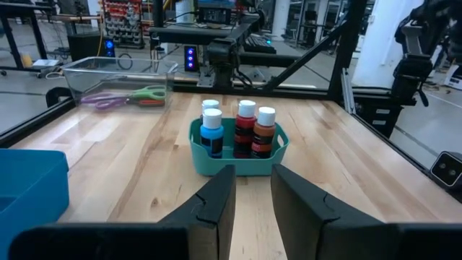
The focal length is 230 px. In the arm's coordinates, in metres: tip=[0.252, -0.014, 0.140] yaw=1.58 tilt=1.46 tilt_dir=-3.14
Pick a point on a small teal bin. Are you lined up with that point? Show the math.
Small teal bin: pixel (34, 187)
Where the gripper would land if lowered straight down: below the image
Error right in the image ≈ -0.201 m
Error up in the image ≈ 0.089 m
Image right, in the arm's axes = (cos(yaw), sin(yaw)) = (cos(1.58), sin(1.58)) = (-0.009, 1.000)
Image up, in the arm's axes = (-sin(yaw), cos(yaw)) = (-1.000, -0.009)
Move = error right × image right + error up × image up = -0.201 × (-0.009, 1.000) + 0.089 × (-1.000, -0.009) = (-0.087, -0.202) m
Target = tip + move = (0.252, -0.014) + (-0.087, -0.202) = (0.165, -0.216) m
Length of the move = √((-0.087)² + (-0.202)²) = 0.220 m
Lined up (within 0.02 m)? 0.220 ≥ 0.02, so no
